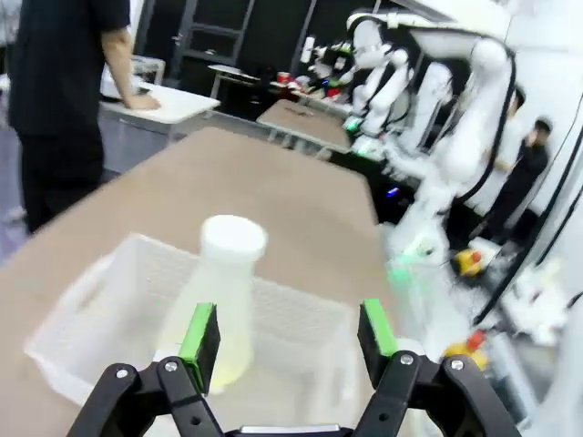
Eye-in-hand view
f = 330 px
(1) Check which of the white basket at <83, 331> and the spot at pixel <342, 282> is farther from the camera.
Solution: the spot at pixel <342, 282>
(2) How much is the distance from the white basket at <83, 331> to the spot at pixel <447, 383>? Answer in m. A rough figure will do.
Solution: approximately 0.34 m
(3) Let me check the distance from the spot at pixel <117, 73> to the spot at pixel <464, 41>. Answer in m. A rough figure will do.
Solution: approximately 1.08 m
(4) What is the distance between the camera and the spot at pixel <291, 33>? Answer in m. A rough figure will do.
Solution: approximately 3.82 m
(5) Tell me the distance from the viewpoint to the spot at pixel <209, 208>. Answer in m. A rough figure will do.
Solution: approximately 0.63 m
(6) Distance, the spot at pixel <209, 208> to the spot at pixel <342, 282>? Answer in m. A rough figure will do.
Solution: approximately 0.29 m
